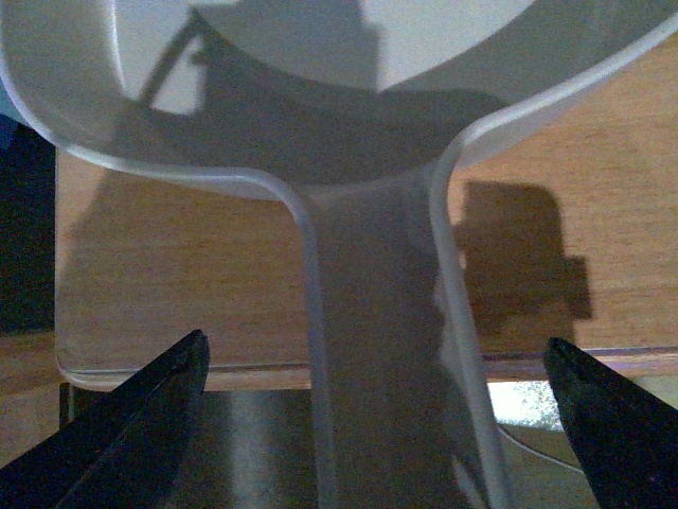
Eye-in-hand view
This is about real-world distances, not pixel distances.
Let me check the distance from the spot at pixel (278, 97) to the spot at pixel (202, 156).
Just about 38 millimeters.

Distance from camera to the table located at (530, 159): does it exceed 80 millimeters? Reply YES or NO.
YES.

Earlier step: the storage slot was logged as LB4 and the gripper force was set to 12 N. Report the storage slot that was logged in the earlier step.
Slot LB4

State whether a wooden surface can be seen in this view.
Yes, a brown wooden surface is visible.

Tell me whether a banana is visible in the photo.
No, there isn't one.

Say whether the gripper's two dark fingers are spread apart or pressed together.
The two dark fingers are spread apart.

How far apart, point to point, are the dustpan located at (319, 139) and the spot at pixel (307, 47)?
Close to 40 millimeters.

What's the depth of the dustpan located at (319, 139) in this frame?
Maybe 158 millimeters.

